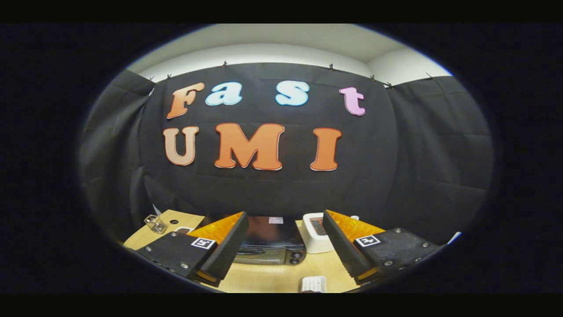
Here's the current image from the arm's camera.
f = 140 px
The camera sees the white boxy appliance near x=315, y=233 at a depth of 468 mm.
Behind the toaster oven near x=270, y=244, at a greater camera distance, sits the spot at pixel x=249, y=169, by 432 mm.
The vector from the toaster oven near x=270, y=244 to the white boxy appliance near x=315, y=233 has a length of 192 mm.
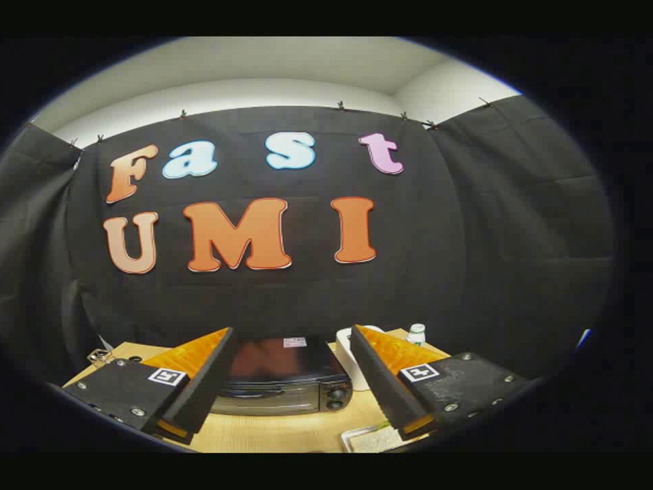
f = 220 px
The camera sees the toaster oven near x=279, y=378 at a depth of 329 mm.
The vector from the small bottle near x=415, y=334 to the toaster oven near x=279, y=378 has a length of 369 mm.
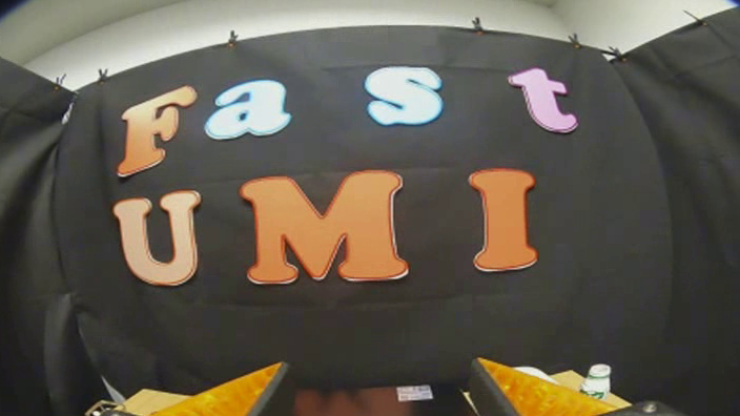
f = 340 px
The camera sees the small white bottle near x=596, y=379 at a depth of 408 mm.
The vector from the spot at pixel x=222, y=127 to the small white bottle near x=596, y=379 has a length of 1070 mm.
